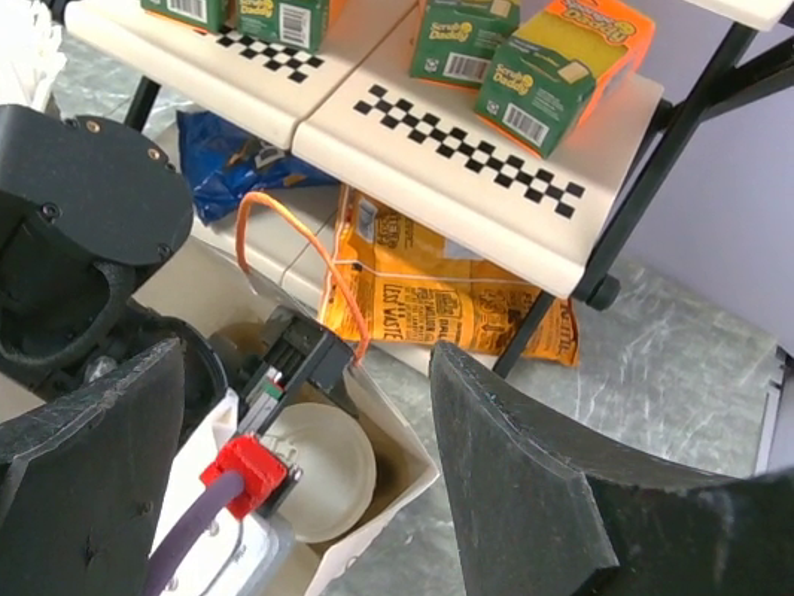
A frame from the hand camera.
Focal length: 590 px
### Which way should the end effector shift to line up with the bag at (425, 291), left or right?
For the bag at (425, 291), it's right.

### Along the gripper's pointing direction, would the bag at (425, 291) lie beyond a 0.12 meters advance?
Yes.

